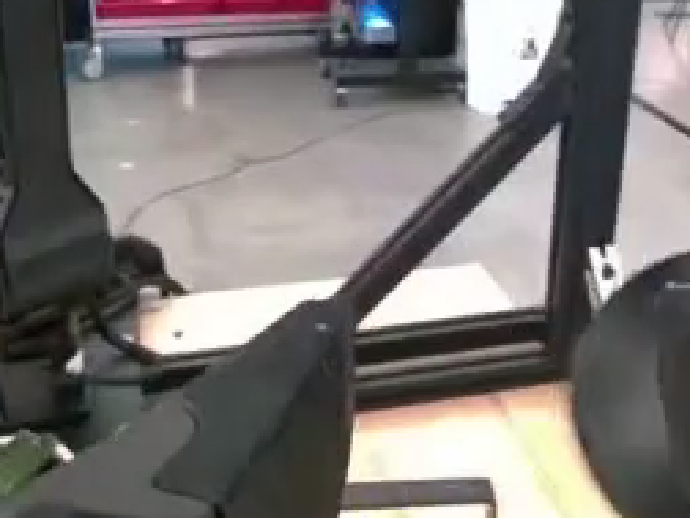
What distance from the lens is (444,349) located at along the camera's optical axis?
65.7 centimetres

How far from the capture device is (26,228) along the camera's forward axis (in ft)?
1.603

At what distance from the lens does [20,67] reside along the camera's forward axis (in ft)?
1.477

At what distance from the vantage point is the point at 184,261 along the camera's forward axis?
2718mm

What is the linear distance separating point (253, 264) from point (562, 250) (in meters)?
2.151

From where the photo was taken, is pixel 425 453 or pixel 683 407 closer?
pixel 683 407

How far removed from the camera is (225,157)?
3.472 meters

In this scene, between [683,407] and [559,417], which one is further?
[559,417]

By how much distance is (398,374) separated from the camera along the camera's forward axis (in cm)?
62.7

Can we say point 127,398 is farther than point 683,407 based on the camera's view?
Yes

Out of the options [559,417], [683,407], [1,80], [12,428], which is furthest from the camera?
[559,417]

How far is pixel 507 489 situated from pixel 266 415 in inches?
19.78

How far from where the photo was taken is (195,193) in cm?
317.3

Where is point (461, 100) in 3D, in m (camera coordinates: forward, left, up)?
(4.186, -0.567, 0.765)

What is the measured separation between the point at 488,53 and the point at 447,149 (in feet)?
1.679

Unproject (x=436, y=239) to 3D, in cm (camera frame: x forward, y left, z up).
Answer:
(56.8, -6.0, 1.3)

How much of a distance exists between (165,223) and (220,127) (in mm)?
953

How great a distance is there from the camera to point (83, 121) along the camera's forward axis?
3.790m

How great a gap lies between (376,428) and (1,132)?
0.295 metres

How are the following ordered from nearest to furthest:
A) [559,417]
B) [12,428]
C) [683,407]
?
1. [683,407]
2. [12,428]
3. [559,417]

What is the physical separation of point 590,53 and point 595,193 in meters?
0.099

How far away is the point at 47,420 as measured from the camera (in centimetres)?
55.1

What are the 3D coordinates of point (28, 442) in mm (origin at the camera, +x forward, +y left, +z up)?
(502, 167, -97)
